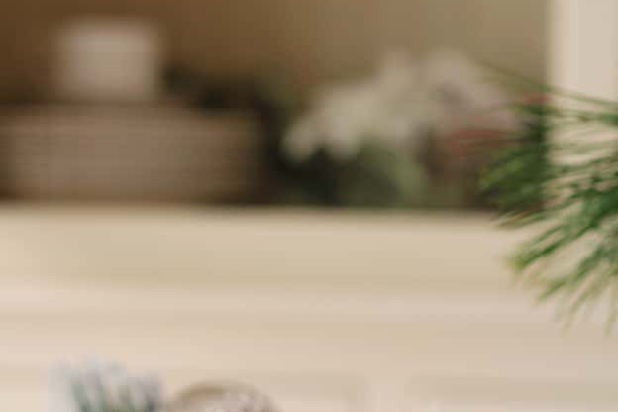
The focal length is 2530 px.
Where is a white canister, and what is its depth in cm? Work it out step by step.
Position in the image: (107, 60)
Opposite edges: (51, 61), (163, 59)
Size in pixels = √((163 - 51)² + (61 - 59)²) = 112 px
Actual size ≈ 9.7 cm
Depth = focal length · actual size / size in pixels = 2530 · 9.7 / 112 = 219.1 cm
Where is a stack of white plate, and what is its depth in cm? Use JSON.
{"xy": [113, 154], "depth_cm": 215.4}
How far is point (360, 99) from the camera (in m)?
2.19
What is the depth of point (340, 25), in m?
2.35
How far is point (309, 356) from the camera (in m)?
2.08
